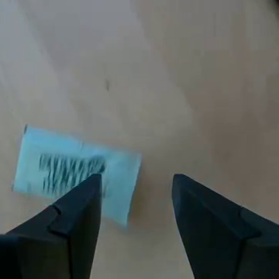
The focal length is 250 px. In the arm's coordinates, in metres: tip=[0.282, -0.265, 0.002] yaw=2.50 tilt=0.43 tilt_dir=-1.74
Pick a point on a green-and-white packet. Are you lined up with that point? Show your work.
Green-and-white packet: pixel (76, 170)
Going straight down, the gripper lands at: (132, 182)
Offset right in the picture ≈ -0.028 m
Offset up in the picture ≈ 0.005 m
Picture right, in the arm's axes = (cos(yaw), sin(yaw)) = (cos(2.50), sin(2.50)) = (-0.801, 0.598)
Picture up, in the arm's axes = (-sin(yaw), cos(yaw)) = (-0.598, -0.801)
Move = offset right × picture right + offset up × picture up = -0.028 × (-0.801, 0.598) + 0.005 × (-0.598, -0.801) = (0.019, -0.021) m
New position = tip + move = (0.282, -0.265) + (0.019, -0.021) = (0.301, -0.286) m
Length of the move = √(0.019² + (-0.021)²) = 0.028 m
Lined up (within 0.02 m)? 0.028 ≥ 0.02, so no
